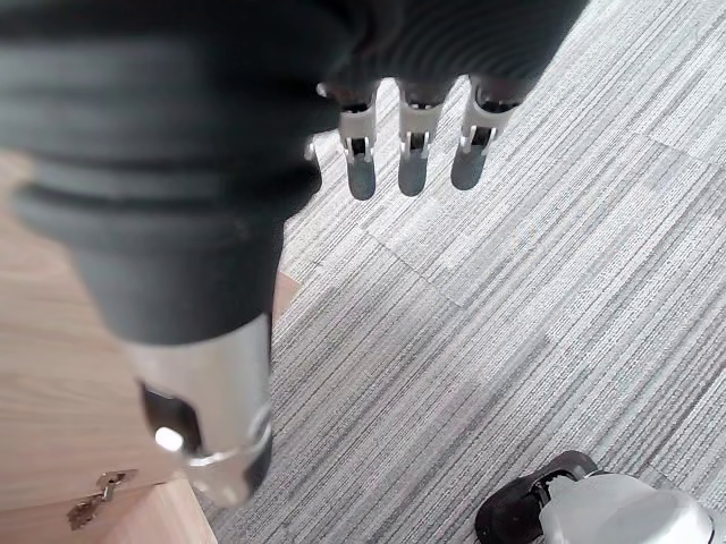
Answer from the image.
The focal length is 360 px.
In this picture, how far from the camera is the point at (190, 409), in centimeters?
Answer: 7.8cm
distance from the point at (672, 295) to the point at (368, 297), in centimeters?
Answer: 43.8cm
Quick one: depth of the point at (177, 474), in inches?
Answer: 23.7in
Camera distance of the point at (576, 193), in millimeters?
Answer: 585mm
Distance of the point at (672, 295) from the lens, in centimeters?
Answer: 50.1cm
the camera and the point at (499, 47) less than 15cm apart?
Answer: Yes
